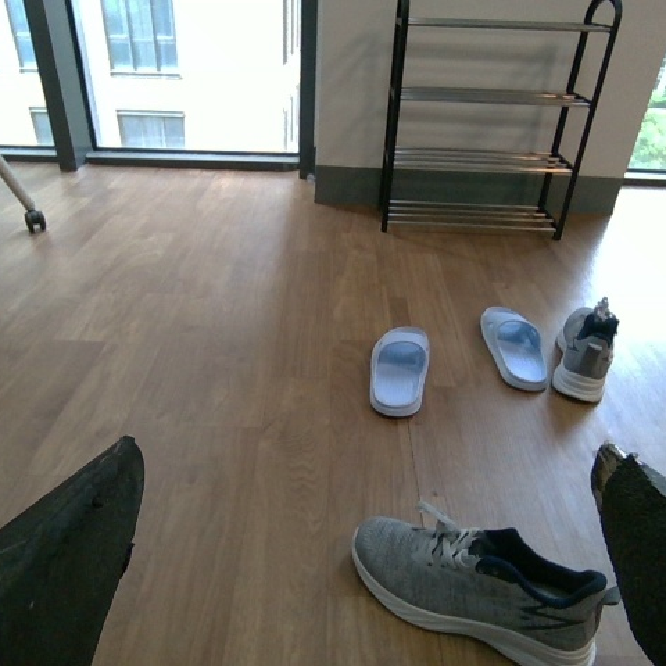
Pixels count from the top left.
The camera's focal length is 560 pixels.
Prompt: Does the castor wheel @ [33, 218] fail to be nearer the lens than the slipper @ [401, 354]?
Response: Yes

Prompt: Which side of the castor wheel is the midpoint between the castor wheel and the slipper, right or left?
Response: Right

Prompt: With pixel x growing to the right, is the x of the slipper minus the x of the castor wheel positive or negative?
Response: Positive

Prompt: In top-left-origin pixel coordinates, is the y of the slipper minus the y of the castor wheel positive or negative?
Response: Positive

Prompt: If y increases upward from the bottom of the image, is the y of the slipper minus the y of the castor wheel negative or positive?
Response: Negative

